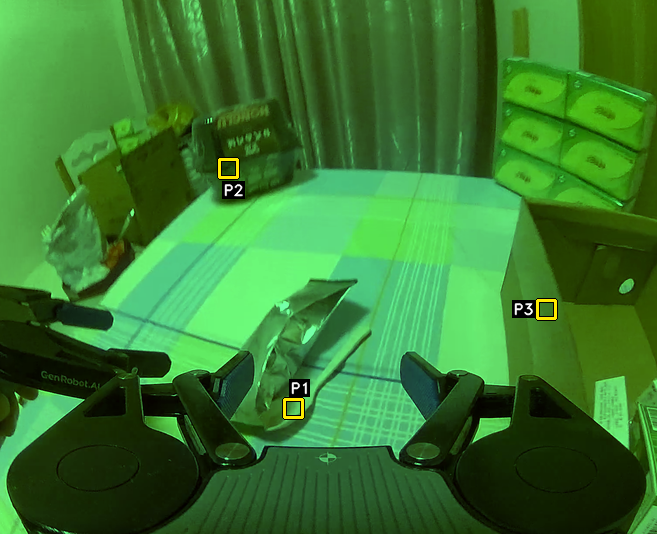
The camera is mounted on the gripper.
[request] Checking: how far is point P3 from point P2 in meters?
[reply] 0.525 m
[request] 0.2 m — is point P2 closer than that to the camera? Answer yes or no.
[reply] No
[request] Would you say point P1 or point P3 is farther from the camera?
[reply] Point P1
